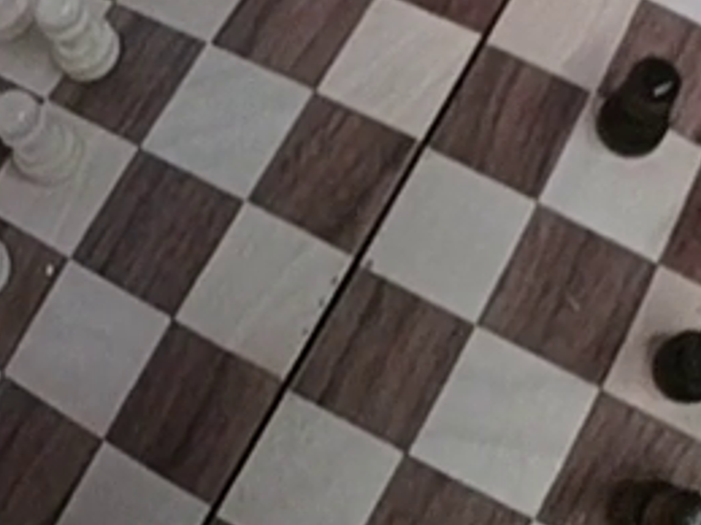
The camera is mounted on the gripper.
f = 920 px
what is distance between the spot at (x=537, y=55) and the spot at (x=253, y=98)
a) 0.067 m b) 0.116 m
a
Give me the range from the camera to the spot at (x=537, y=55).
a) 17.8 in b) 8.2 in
b
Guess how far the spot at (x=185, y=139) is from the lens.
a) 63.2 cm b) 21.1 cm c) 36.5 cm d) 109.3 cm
b
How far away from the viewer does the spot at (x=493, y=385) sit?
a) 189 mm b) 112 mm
a
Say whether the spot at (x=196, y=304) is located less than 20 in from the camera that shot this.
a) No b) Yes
b
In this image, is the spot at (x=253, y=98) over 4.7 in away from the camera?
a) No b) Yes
b
